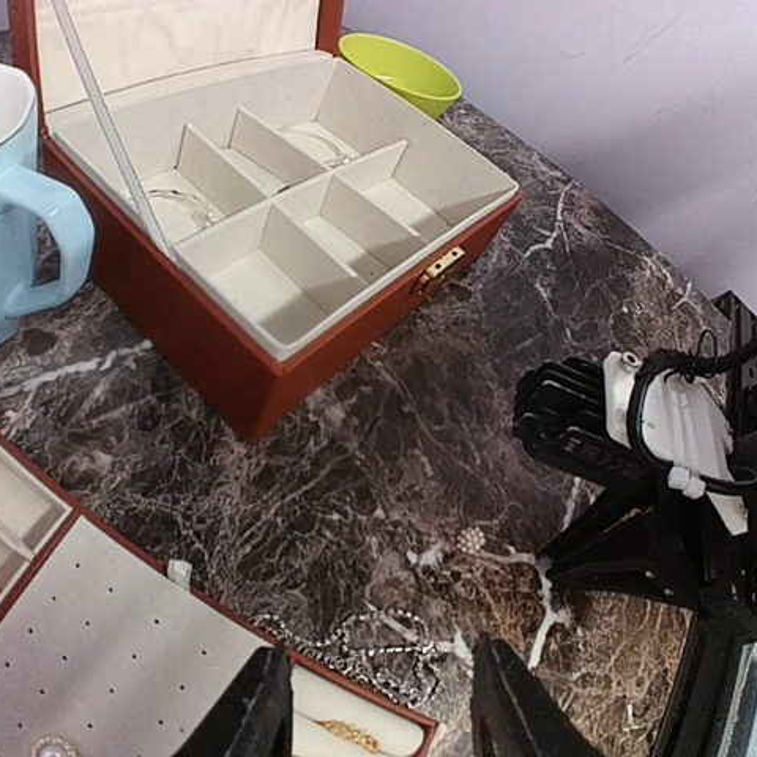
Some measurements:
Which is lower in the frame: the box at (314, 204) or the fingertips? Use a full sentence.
In the frame, the fingertips appear lower than the box at (314, 204).
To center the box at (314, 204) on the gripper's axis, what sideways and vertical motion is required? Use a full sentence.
To line the gripper up with the box at (314, 204) in its own frame, it should move 4 cm left and 6 cm up.
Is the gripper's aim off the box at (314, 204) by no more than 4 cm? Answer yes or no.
no
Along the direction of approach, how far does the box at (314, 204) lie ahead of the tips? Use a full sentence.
Ignoring sideways offset, the box at (314, 204) is ahead of the fingertips along the tool axis by 26 cm.
